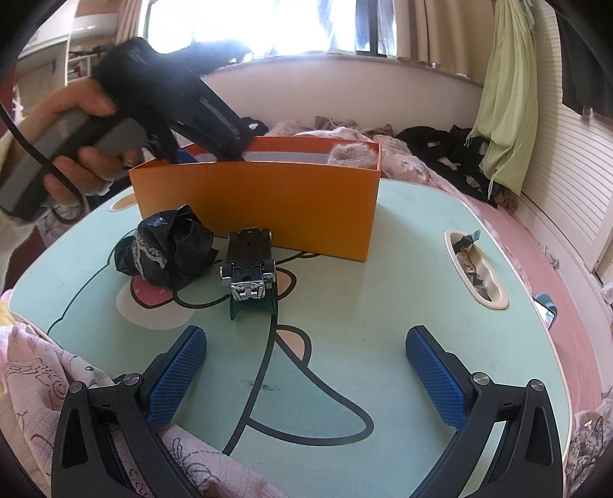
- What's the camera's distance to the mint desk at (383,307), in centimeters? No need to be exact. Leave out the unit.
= 15
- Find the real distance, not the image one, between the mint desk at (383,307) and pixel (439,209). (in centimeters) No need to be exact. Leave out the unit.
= 21
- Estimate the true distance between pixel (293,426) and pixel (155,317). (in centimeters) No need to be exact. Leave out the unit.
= 11
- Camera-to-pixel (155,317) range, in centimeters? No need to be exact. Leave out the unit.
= 13
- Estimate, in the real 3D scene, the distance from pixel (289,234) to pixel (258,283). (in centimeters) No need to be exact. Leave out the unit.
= 7
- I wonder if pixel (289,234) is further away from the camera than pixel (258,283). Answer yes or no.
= yes
